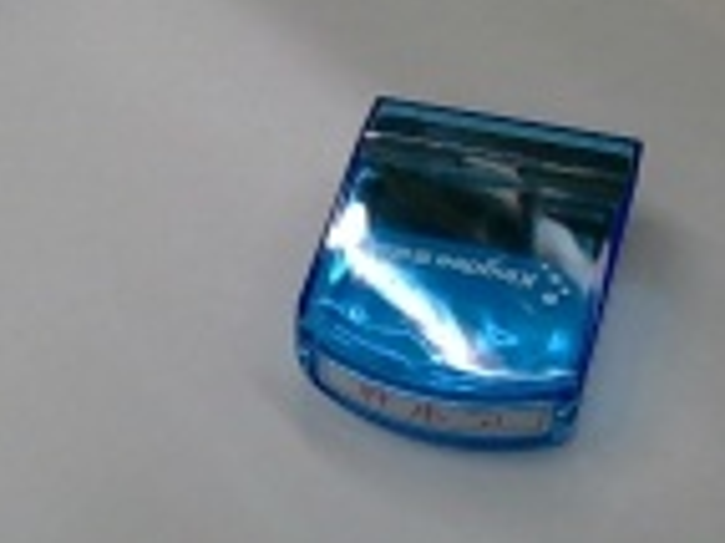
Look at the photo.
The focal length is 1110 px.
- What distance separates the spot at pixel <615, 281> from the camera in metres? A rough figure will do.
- 0.20 m
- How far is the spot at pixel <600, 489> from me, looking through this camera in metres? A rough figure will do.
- 0.18 m
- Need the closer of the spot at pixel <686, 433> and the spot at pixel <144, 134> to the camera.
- the spot at pixel <686, 433>
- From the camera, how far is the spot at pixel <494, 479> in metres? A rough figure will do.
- 0.18 m
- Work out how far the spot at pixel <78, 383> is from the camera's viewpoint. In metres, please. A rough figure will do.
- 0.19 m
